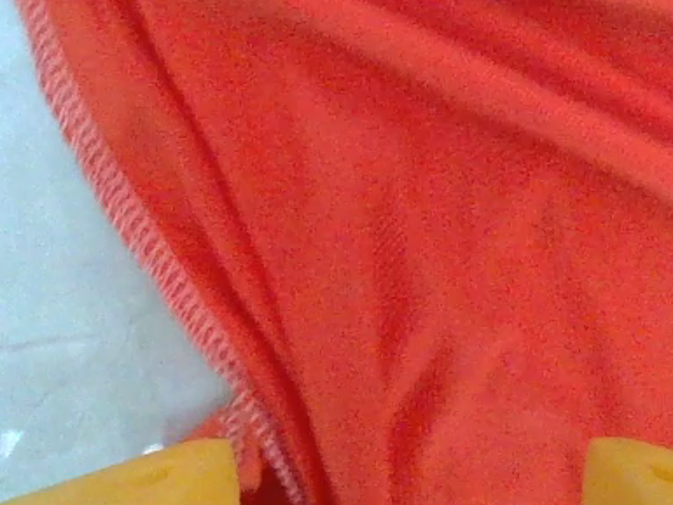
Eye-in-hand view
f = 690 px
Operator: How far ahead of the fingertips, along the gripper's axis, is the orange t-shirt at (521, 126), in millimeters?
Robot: 75
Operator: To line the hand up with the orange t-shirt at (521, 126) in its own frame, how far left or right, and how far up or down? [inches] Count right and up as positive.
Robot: 1.0, 1.0
